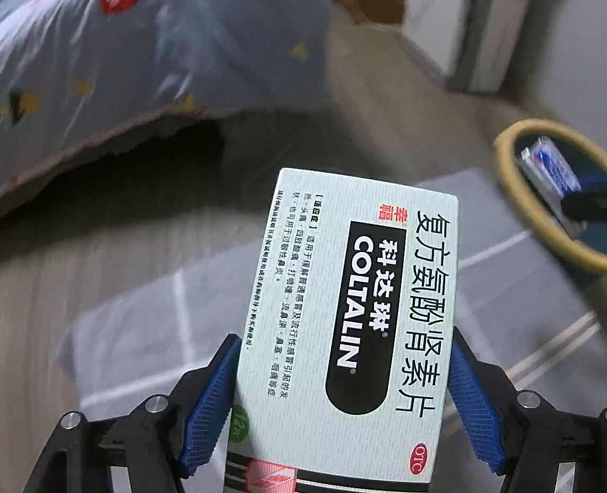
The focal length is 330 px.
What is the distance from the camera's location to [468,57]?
77.2cm

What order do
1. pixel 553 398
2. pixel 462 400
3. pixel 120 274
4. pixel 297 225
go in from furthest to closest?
pixel 120 274
pixel 553 398
pixel 297 225
pixel 462 400

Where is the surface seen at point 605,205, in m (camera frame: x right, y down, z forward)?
(0.139, -0.021, 0.103)

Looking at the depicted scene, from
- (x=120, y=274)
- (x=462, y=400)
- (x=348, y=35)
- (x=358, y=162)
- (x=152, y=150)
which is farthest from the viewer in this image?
(x=348, y=35)

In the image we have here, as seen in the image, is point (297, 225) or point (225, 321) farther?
point (225, 321)

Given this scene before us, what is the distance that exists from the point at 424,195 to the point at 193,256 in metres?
0.554

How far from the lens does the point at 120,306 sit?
29.4 centimetres

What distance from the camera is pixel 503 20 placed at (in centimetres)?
65.6

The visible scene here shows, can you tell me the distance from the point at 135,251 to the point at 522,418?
695mm

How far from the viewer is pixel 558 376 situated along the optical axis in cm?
21.5

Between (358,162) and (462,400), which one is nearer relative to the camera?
(462,400)

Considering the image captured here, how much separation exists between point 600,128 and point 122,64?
110.5 centimetres

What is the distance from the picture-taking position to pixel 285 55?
47.5cm

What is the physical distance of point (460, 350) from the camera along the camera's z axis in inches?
3.56

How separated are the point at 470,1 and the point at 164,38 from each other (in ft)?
2.536

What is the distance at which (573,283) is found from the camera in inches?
10.19

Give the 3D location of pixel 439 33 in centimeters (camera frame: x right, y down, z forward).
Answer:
(40.1, -67.8, 80.1)

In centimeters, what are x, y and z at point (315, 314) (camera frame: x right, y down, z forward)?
(0.4, 2.1, 10.1)

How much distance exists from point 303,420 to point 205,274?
0.240 m

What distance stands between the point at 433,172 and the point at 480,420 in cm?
69.5

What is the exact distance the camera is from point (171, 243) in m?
0.623

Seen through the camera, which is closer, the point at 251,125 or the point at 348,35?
the point at 251,125

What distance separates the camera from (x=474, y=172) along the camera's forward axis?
354 mm
